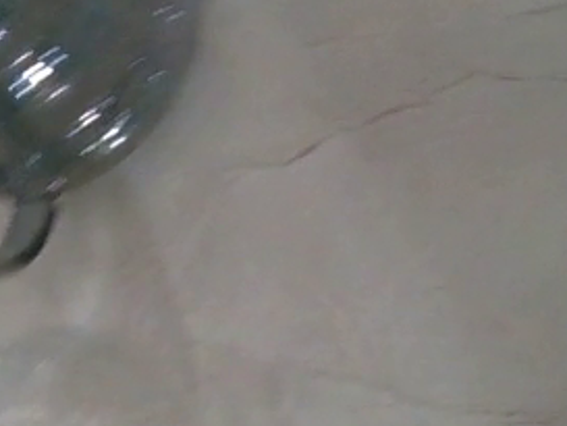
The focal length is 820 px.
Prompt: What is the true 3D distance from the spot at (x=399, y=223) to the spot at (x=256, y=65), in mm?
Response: 63 mm

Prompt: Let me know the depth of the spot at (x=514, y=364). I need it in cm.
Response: 19.6 cm

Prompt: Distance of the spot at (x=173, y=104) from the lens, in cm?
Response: 24.2 cm

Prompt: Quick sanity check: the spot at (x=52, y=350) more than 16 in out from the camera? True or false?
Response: False

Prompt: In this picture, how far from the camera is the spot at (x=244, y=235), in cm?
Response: 22.5 cm

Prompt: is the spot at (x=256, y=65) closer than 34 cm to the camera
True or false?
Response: True

